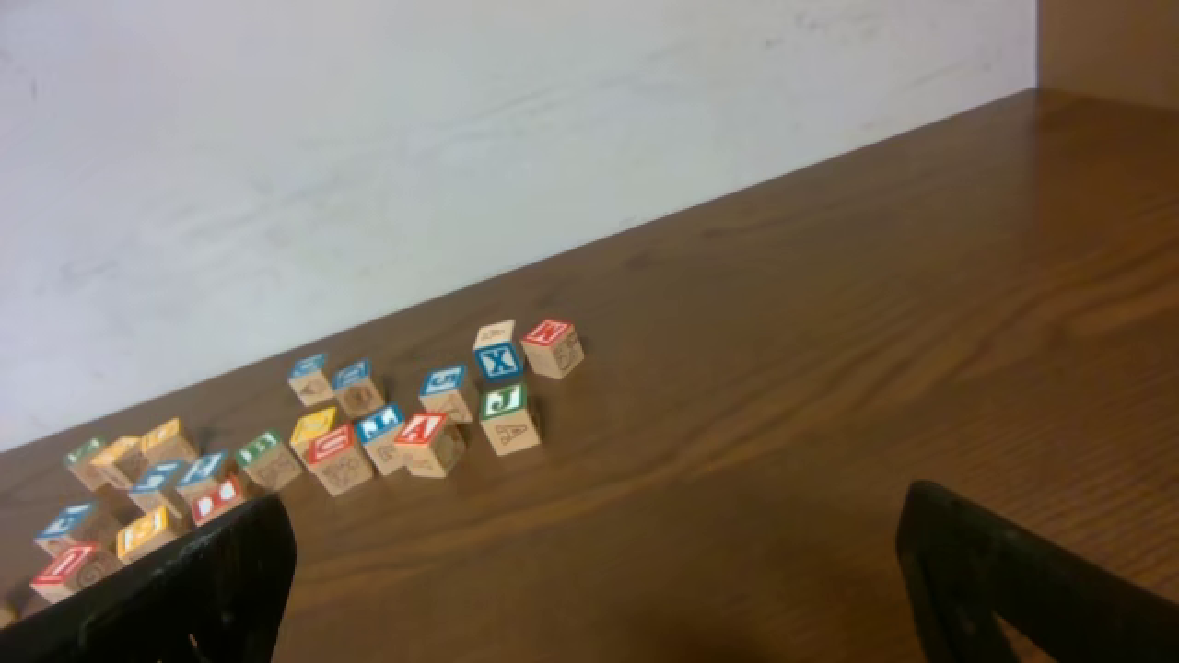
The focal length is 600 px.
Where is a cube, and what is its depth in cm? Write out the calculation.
Pixel: (549, 343)
Edges: (537, 325), (568, 371)
Span in pixels = √((568 - 537)² + (371 - 325)²) = 55 px
Actual span ≈ 4.0 cm
Depth = focal length · actual span / span in pixels = 600 · 4.0 / 55 = 43.6 cm
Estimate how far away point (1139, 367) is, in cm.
29.3
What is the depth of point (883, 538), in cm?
25.9
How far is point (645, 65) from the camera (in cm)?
55.6
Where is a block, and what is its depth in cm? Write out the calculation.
Pixel: (431, 444)
Edges: (414, 417), (446, 473)
Span in pixels = √((446 - 414)² + (473 - 417)²) = 64 px
Actual span ≈ 4.1 cm
Depth = focal length · actual span / span in pixels = 600 · 4.1 / 64 = 38.4 cm
